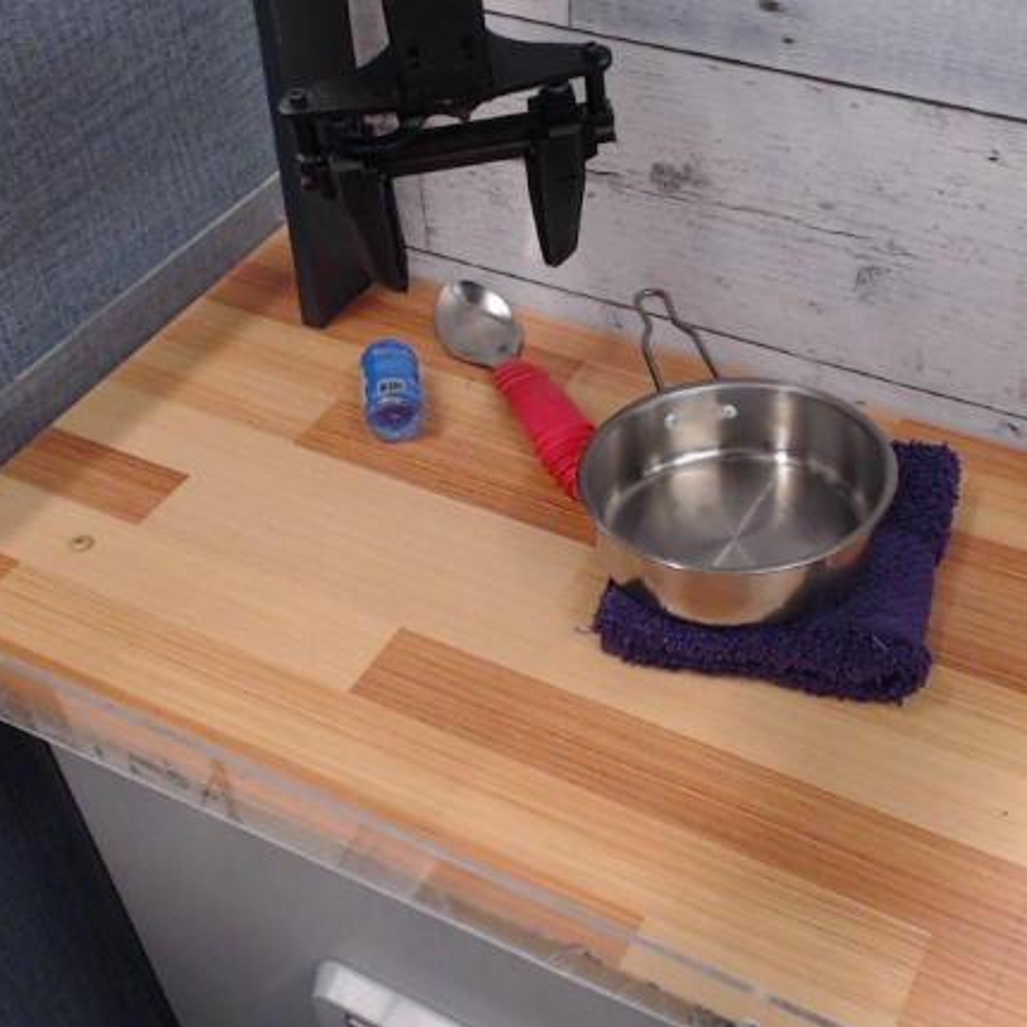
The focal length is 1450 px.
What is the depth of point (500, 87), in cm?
44.4
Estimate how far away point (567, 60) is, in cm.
45.1
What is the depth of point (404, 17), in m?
0.422
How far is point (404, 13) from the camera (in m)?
0.421
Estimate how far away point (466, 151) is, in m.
0.464
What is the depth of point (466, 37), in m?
0.429
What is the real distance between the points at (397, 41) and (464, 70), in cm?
2.2
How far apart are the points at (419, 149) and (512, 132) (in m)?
0.030
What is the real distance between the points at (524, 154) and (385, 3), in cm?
6.8
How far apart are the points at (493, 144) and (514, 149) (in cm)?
0.7
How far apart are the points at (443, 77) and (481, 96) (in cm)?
1.3
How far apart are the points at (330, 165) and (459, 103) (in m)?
0.048
